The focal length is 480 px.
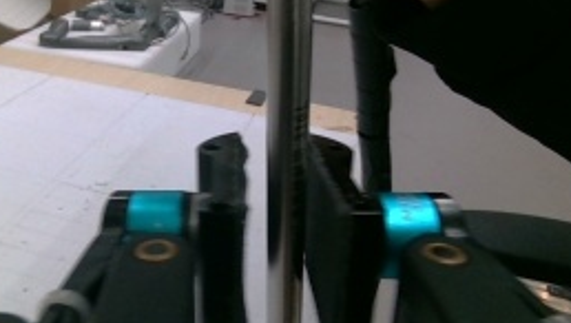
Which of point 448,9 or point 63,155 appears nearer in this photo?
point 448,9

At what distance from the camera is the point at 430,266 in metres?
0.073

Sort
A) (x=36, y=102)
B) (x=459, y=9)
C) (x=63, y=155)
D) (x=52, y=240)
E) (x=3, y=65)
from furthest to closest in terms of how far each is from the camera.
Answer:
(x=3, y=65) → (x=36, y=102) → (x=63, y=155) → (x=52, y=240) → (x=459, y=9)

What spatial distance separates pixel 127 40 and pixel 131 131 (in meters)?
1.538

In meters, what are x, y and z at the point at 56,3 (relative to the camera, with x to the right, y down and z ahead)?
(-1.157, -0.801, 2.280)

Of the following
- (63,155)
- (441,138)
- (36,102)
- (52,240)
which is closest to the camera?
(52,240)

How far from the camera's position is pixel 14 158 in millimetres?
392

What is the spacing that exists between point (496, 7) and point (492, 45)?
0.053ft

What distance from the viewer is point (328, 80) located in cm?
234.7

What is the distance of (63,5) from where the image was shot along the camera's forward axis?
2.306m

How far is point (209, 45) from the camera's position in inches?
103.35

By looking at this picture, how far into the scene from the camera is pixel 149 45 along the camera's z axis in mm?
1888

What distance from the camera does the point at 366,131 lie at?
26.4 centimetres

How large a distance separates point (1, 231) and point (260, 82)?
78.39 inches

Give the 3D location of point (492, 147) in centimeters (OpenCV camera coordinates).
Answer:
(77.5, -5.6, 193.6)

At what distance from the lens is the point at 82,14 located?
2081 millimetres

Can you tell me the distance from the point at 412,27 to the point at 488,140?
1.912 m

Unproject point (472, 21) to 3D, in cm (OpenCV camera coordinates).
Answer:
(7.4, -5.6, 20.1)

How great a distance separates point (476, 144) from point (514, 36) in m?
1.838

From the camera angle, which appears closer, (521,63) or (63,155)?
(521,63)

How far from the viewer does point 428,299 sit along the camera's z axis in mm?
68

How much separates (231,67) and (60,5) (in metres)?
0.926
